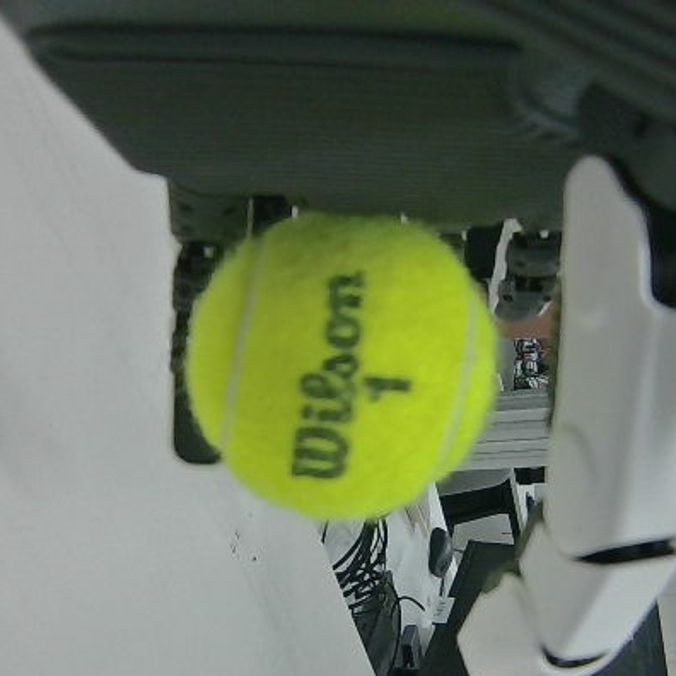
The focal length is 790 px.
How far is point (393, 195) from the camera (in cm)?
9.7
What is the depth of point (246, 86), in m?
0.081
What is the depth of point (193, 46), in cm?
7.7
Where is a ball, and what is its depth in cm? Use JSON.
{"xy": [342, 366], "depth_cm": 10.7}
